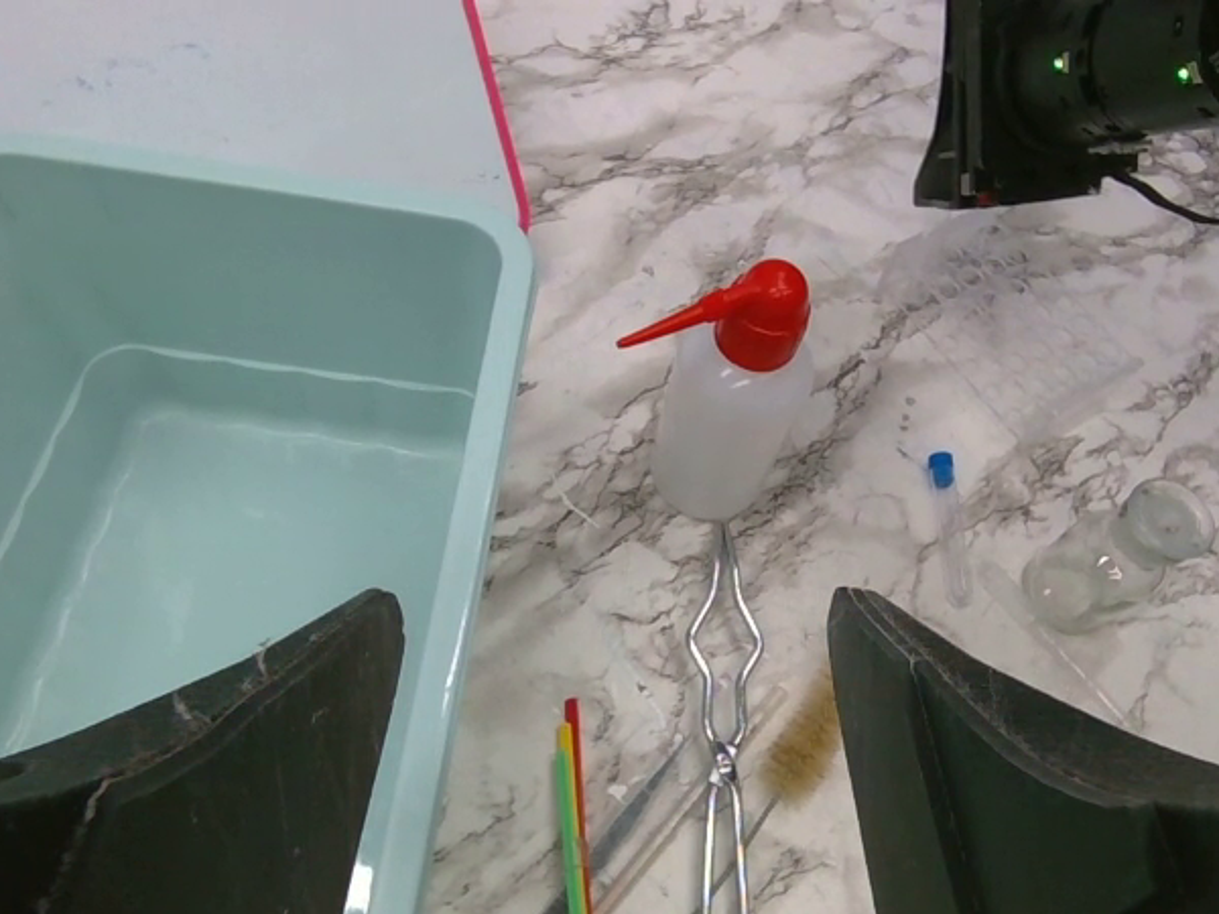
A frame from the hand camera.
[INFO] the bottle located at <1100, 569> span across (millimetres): 42
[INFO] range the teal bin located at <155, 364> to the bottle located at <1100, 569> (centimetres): 43.5
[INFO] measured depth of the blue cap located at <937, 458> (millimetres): 467
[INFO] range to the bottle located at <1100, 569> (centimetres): 39.0
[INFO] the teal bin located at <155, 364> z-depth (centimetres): 39.6
